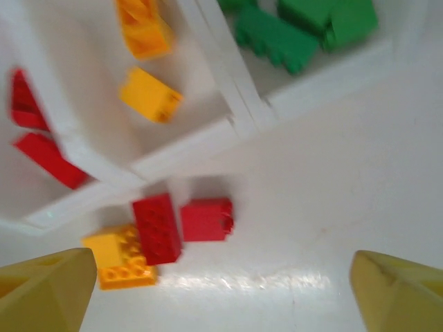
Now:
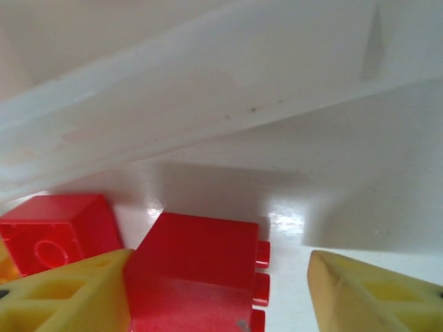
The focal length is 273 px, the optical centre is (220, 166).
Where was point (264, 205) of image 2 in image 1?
[230, 189]
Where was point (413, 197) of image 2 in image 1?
[281, 177]
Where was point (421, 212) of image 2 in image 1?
[285, 183]
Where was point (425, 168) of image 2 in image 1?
[281, 166]
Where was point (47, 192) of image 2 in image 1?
[143, 197]
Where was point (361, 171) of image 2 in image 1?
[261, 170]
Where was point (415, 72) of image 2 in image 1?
[267, 136]
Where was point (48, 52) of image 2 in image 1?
[152, 142]
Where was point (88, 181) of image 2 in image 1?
[161, 189]
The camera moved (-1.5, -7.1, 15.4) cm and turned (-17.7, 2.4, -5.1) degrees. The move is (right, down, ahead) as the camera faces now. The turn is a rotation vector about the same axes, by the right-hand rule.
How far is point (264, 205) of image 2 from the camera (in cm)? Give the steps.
In image 1: (230, 189)
Lens distortion: small
Without the rotation = (230, 189) rotated by (17.7, -2.4, 5.1) degrees = (220, 104)
Disparity in y = 104 − 205 = -101 px
Pixels from centre = 104 − 166 = -62 px
Depth = (focal length × move down − pixels from centre × move ahead) / disparity = (273 × (-7.1) − (-62) × 15.4) / (-101) = (-1938.3 − (-954.8)) / (-101) = -983.5 / (-101) = 9.7 cm
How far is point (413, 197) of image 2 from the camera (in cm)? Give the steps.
In image 1: (281, 177)
Lens distortion: small
Without the rotation = (281, 177) rotated by (17.7, -2.4, 5.1) degrees = (273, 96)
Disparity in x = 273 − 413 = -140 px
Pixels from centre = 273 − 220 = 53 px
Depth = (focal length × move right − pixels from centre × move ahead) / disparity = (273 × (-1.5) − 53 × 15.4) / (-140) = (-409.5 − 816.2) / (-140) = -1225.7 / (-140) = 8.8 cm
